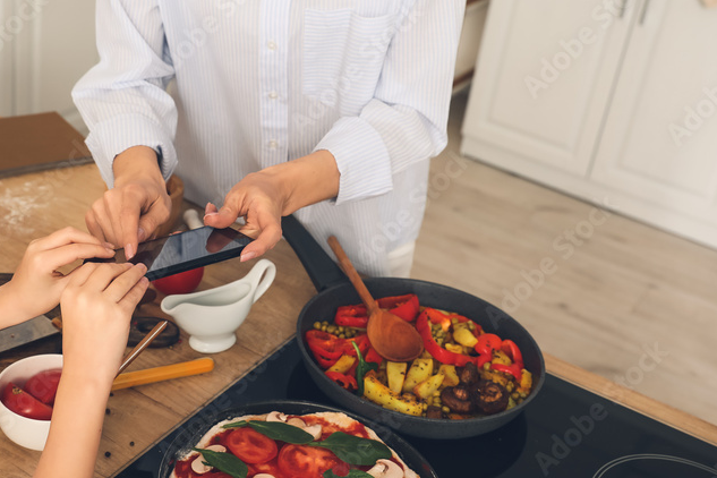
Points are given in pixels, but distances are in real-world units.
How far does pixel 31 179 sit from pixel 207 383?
1.94 feet

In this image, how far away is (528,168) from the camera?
12.1 ft

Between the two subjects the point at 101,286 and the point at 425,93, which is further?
the point at 425,93

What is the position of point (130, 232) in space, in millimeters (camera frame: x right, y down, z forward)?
(-268, -7, 1052)

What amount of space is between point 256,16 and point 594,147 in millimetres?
2409

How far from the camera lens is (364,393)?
40.9 inches

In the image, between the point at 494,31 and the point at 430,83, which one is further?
the point at 494,31

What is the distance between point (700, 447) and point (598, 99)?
2478 millimetres

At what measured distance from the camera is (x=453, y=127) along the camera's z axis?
3.98m

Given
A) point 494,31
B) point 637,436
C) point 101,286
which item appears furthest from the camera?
point 494,31

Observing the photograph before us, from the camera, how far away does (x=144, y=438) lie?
99 cm

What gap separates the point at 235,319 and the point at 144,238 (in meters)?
0.15

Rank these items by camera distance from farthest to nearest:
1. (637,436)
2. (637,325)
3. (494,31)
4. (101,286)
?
(494,31)
(637,325)
(637,436)
(101,286)

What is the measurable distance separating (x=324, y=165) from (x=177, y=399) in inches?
14.2

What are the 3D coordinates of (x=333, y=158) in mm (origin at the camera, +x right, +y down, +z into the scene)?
(-34, -108, 1212)

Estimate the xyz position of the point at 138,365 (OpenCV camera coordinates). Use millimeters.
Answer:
(-269, 155, 1093)

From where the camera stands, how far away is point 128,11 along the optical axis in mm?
1360

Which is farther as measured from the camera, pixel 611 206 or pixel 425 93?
pixel 611 206

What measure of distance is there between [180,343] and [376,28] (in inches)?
20.4

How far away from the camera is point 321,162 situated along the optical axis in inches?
47.2

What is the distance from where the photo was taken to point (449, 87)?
129 cm

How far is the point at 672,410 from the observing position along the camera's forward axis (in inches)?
45.6

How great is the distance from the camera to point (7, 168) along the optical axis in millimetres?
1458
